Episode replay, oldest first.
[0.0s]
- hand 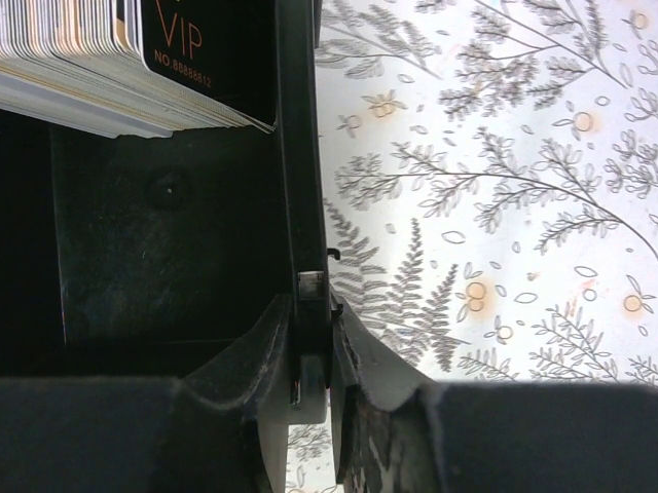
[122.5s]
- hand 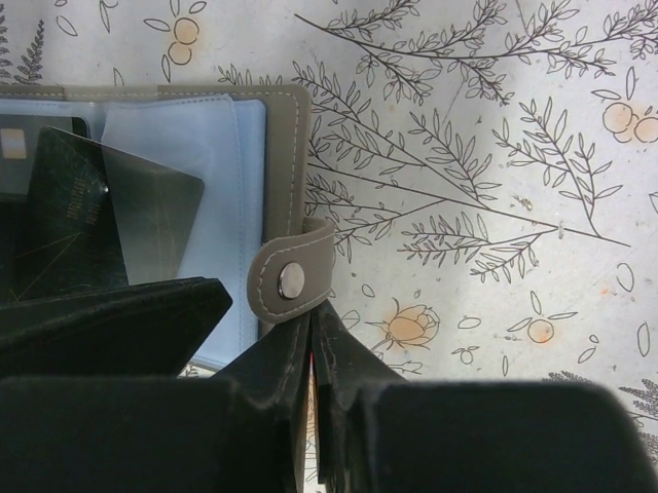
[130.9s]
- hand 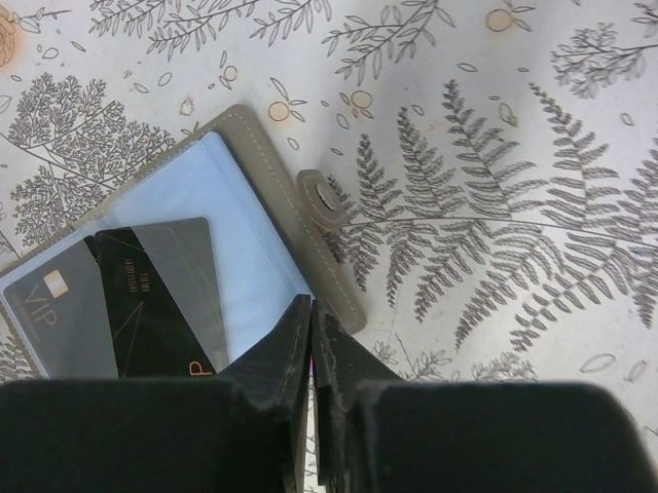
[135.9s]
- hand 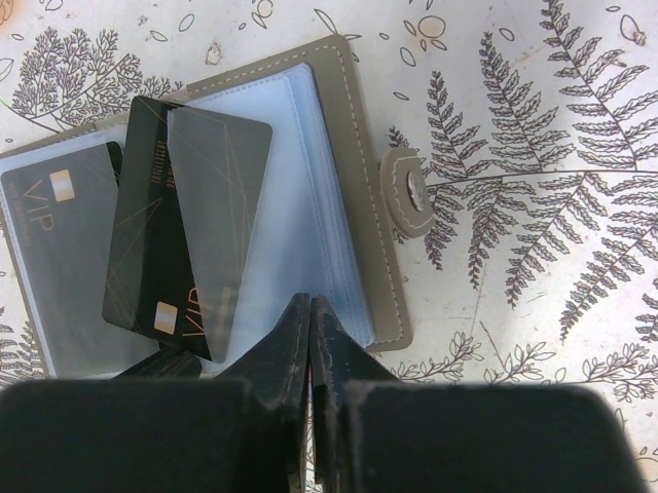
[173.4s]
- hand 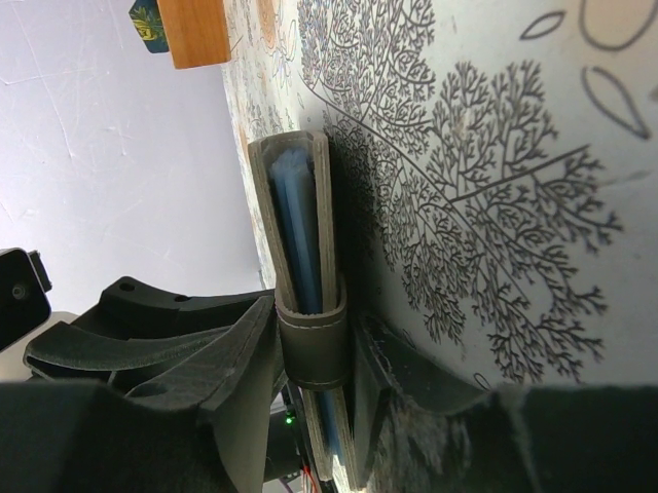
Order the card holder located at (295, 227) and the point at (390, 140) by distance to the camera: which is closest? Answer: the point at (390, 140)
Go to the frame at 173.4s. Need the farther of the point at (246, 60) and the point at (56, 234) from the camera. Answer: the point at (56, 234)
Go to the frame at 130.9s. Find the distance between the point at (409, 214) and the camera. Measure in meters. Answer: 0.175 m
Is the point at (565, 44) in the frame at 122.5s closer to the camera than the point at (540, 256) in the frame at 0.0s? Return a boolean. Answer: true
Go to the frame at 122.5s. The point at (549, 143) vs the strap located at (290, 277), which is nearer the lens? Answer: the strap located at (290, 277)
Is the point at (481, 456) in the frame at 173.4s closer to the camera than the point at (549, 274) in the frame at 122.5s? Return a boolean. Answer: true
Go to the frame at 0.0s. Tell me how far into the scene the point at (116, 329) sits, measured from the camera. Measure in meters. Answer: 0.185 m
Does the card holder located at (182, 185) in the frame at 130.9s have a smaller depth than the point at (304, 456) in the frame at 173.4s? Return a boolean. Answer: true
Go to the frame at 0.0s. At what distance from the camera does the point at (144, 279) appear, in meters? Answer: 0.185 m
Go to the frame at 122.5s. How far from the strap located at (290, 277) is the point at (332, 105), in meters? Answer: 0.070 m
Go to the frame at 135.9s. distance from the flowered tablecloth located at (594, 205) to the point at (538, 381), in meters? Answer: 0.057 m
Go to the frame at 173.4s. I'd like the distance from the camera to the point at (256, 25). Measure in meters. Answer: 0.221 m
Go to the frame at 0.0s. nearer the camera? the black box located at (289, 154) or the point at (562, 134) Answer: the black box located at (289, 154)
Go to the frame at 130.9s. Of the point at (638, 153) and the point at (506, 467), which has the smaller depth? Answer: the point at (506, 467)
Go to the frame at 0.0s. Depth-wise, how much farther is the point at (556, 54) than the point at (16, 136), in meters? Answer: 0.048 m
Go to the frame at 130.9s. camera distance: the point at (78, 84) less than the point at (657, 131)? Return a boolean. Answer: false
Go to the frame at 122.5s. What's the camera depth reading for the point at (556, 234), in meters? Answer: 0.157 m
